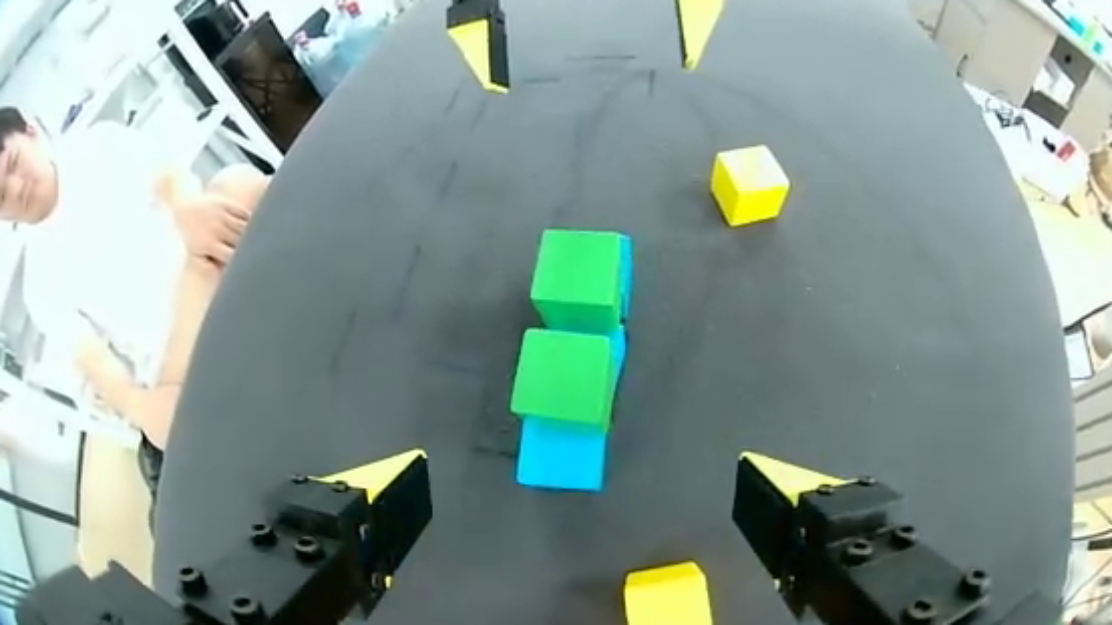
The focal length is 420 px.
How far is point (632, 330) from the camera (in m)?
0.20
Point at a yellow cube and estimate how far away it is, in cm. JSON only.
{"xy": [666, 597], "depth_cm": 12.4}
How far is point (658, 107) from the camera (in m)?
0.27
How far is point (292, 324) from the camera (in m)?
0.24
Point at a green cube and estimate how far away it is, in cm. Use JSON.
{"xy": [568, 374], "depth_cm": 13.7}
